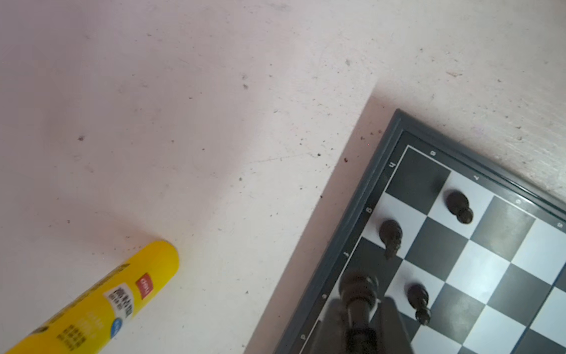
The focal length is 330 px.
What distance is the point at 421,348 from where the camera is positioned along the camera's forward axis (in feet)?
0.65

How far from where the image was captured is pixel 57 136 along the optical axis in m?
0.24

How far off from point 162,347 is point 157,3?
20.8 cm

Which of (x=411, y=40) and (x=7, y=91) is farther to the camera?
(x=7, y=91)

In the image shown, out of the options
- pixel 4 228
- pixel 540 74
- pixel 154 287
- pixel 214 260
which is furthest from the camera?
pixel 4 228

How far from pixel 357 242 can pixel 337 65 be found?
3.81 inches

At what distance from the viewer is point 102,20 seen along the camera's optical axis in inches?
8.54

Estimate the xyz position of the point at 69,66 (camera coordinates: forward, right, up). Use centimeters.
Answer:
(22.9, -12.5, 6.5)

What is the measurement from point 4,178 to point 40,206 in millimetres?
27

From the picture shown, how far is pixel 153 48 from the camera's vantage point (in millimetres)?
214

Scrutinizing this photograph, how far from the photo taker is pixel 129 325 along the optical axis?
0.867 ft

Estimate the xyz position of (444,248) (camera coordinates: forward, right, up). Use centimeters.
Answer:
(18.1, 9.2, -3.8)

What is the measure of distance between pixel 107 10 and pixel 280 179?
138 millimetres

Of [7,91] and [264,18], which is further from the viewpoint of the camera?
[7,91]

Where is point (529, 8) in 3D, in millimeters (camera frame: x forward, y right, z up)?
(156, 139, 89)

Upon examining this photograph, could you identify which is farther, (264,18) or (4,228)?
(4,228)

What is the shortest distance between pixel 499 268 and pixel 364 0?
16.4 centimetres

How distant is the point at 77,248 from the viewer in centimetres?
25.8

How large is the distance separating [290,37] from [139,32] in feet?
0.30

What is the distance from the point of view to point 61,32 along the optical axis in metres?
0.23

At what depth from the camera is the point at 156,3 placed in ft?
0.68

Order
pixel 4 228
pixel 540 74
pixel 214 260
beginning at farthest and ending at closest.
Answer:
pixel 4 228, pixel 214 260, pixel 540 74

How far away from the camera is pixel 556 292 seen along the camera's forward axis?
0.17m
